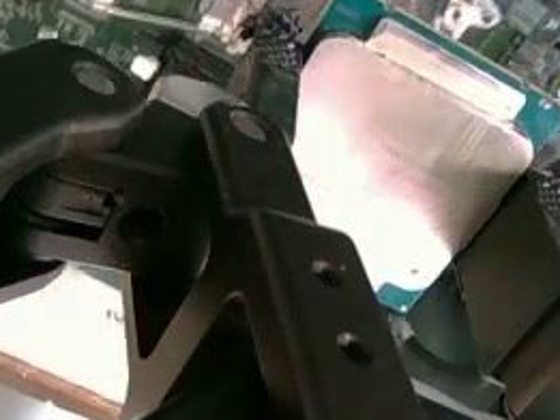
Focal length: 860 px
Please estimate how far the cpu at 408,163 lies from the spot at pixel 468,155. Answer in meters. Straight line: 0.010 m.
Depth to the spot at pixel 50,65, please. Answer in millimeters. 107 mm, roughly.
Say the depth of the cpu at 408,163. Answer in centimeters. Its depth is about 14.5 cm.
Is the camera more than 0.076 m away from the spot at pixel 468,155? yes
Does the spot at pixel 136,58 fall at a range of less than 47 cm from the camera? yes
